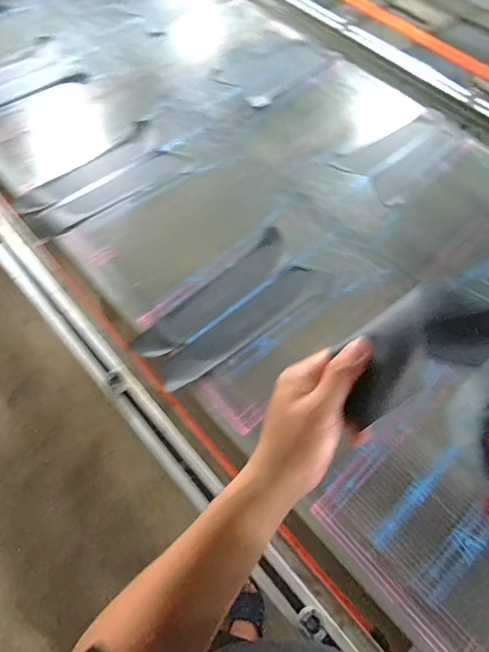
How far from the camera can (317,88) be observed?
121.9 cm

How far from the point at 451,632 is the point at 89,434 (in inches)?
48.02

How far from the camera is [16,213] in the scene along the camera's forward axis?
0.96 metres

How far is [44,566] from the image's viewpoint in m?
1.25

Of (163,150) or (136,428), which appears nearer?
(136,428)

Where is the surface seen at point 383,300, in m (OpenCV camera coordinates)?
(0.302, -0.056, 0.884)

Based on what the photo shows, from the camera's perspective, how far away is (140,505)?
1.38 metres

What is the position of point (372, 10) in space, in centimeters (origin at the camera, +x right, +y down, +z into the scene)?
(62.2, -153.8, 197.7)

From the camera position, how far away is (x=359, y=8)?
1.96 meters

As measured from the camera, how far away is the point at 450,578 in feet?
2.19

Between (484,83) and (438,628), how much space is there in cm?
211.9

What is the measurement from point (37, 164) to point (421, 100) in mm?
1107

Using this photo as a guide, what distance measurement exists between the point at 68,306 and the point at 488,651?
3.045 feet

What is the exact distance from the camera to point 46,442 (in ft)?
4.67

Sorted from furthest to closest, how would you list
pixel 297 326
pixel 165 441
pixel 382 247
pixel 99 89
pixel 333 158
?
pixel 99 89 > pixel 333 158 > pixel 382 247 > pixel 297 326 > pixel 165 441

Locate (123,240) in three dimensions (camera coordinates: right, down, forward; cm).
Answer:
(-28.1, -19.8, 94.3)

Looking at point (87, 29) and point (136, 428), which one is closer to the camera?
point (136, 428)

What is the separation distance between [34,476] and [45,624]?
0.42 meters

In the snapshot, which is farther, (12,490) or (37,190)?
(12,490)

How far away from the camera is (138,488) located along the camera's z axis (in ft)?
4.62

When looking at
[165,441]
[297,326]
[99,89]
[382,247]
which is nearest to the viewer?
[165,441]

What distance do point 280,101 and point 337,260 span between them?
0.57m

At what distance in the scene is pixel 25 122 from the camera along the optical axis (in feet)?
3.69
